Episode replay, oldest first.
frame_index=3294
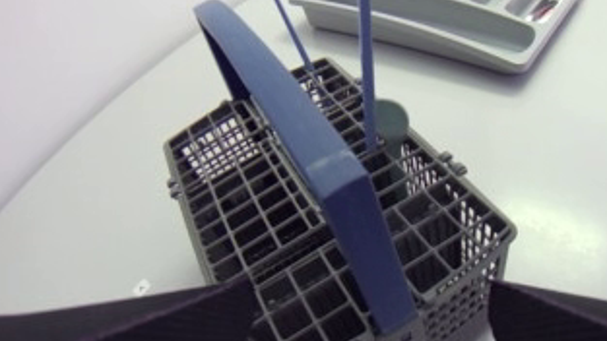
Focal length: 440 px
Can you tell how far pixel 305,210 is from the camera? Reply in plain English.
About 24.2 cm from the camera.

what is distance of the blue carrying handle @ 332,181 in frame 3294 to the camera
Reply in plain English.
13.0 cm.

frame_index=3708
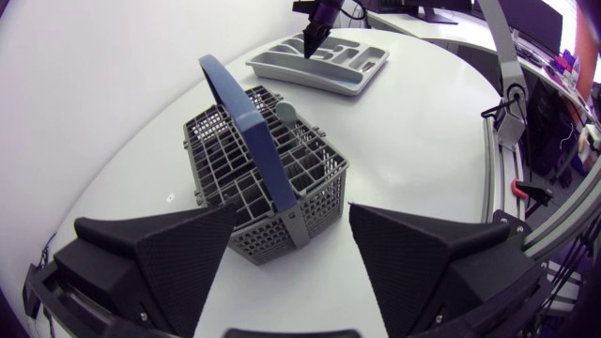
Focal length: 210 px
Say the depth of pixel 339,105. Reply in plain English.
Estimated at 46.0 cm.

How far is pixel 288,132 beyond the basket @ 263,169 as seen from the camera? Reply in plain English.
It's 10.1 cm farther away.

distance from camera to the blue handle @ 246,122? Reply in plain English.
The depth is 12.8 cm.

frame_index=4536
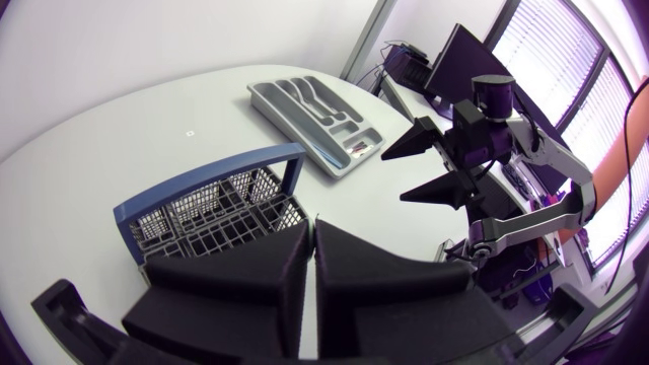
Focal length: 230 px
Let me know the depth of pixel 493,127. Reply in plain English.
Its depth is about 25.6 cm.

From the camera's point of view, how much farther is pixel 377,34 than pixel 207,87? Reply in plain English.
That's about 23.5 cm.

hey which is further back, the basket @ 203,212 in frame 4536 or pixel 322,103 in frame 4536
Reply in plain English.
I'd go with pixel 322,103 in frame 4536.

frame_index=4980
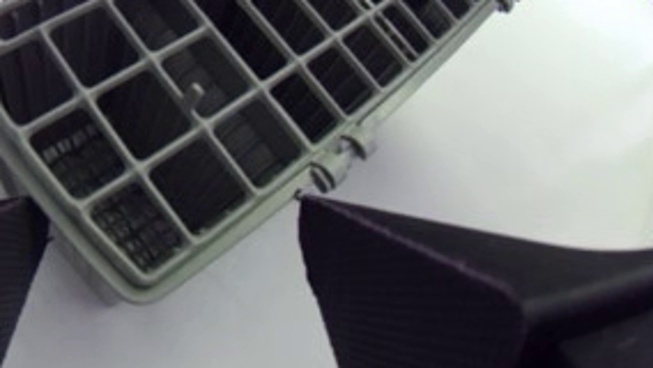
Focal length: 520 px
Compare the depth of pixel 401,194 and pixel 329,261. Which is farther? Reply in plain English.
Probably pixel 401,194.

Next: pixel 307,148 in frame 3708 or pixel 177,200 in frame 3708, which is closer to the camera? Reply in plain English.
Pixel 307,148 in frame 3708 is the nearer one.

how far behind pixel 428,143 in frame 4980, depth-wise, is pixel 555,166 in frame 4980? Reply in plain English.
By about 4.4 cm.

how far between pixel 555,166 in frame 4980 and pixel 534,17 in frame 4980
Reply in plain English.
Around 12.5 cm, point to point.

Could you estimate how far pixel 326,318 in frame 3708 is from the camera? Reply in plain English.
Depth: 19.8 cm.

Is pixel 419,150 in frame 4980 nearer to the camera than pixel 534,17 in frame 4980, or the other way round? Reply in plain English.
That's pixel 419,150 in frame 4980.

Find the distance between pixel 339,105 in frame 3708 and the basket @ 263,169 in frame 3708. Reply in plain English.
Looks like 35.6 cm.

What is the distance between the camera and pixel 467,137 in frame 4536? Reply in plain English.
Depth: 23.5 cm.

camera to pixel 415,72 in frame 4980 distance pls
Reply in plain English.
14.3 cm, roughly.

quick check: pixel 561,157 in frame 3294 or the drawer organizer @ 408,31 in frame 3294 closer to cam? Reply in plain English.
The closer one is pixel 561,157 in frame 3294.

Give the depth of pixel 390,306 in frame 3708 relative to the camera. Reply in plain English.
It's 6.1 cm away.

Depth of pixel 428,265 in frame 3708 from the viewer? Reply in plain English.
Looks like 4.6 cm.

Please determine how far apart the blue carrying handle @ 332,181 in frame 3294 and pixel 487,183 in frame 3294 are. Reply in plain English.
27.6 cm

